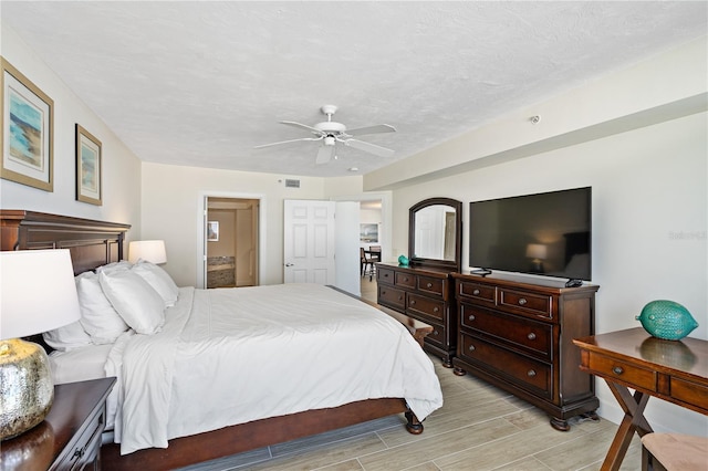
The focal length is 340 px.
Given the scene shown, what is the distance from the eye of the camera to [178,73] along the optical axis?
227cm

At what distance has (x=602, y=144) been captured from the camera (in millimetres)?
2689

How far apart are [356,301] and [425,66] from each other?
2.01m

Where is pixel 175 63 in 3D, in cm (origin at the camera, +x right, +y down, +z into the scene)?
(-112, -108, 214)

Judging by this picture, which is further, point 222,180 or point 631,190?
point 222,180

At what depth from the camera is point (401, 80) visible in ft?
7.72

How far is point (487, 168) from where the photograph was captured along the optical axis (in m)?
3.74

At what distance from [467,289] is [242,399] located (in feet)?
7.51

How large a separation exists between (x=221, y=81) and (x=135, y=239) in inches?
125

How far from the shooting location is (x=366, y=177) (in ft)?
18.8

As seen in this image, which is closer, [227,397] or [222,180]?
[227,397]

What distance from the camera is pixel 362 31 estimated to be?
1.80 m

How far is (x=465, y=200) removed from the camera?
4.04 metres

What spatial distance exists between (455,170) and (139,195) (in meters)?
4.31

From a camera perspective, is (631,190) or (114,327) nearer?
(114,327)

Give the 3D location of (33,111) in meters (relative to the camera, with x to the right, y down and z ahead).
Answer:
(-1.88, -0.73, 1.99)

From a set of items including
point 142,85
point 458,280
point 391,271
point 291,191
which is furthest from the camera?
point 291,191

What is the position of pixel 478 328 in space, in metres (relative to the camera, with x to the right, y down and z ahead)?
(1.19, 0.89, 3.25)

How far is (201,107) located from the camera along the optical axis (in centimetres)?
286

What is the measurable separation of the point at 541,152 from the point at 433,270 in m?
1.80

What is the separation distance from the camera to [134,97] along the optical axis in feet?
8.74

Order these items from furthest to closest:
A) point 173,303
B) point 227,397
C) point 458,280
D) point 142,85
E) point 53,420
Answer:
point 458,280 → point 173,303 → point 142,85 → point 227,397 → point 53,420

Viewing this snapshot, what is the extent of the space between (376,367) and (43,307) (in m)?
1.80
